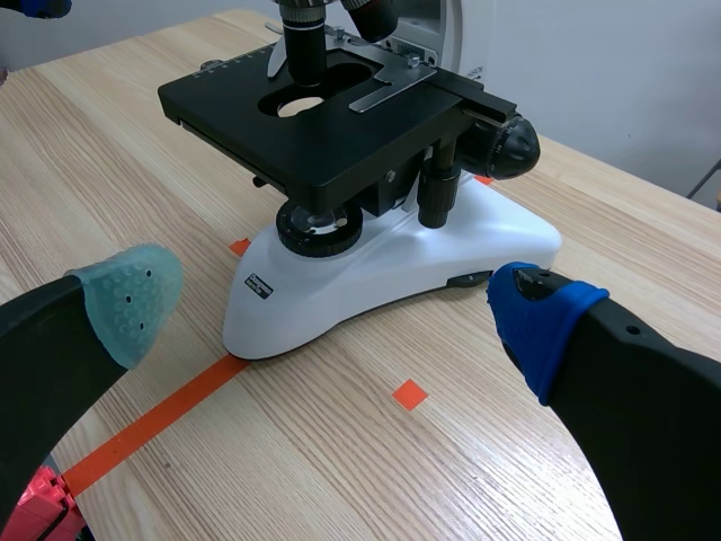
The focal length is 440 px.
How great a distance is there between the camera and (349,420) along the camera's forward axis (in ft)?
1.057

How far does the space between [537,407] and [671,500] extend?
282 mm

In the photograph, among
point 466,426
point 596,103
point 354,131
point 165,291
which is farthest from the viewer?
point 596,103

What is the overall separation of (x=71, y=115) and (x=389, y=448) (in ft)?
2.035

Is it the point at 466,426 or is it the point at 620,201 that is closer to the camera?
the point at 466,426

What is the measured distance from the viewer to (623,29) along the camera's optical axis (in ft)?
3.536

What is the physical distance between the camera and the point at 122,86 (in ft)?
2.173

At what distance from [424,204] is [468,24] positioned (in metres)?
0.120

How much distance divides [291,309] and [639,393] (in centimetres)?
26.8

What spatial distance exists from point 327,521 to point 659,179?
4.720ft

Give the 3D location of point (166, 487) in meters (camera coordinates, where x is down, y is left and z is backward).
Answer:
(0.146, 0.134, -0.290)

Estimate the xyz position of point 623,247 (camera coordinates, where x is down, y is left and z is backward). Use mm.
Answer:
(-21, -264, -450)

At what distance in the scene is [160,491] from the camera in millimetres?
287

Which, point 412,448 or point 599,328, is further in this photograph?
point 412,448

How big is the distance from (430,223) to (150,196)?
1.090 feet

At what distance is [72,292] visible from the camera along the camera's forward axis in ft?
0.280

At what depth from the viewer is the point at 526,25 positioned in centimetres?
112.8

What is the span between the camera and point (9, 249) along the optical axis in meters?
0.433

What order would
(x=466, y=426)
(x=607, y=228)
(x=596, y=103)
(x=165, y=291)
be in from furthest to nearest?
(x=596, y=103) > (x=607, y=228) > (x=466, y=426) > (x=165, y=291)

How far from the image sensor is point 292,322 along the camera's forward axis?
32.8cm

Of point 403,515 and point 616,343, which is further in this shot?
point 403,515

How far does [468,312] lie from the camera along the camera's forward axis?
0.387m

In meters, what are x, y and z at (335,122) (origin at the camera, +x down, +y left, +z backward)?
(-0.078, 0.017, -0.236)
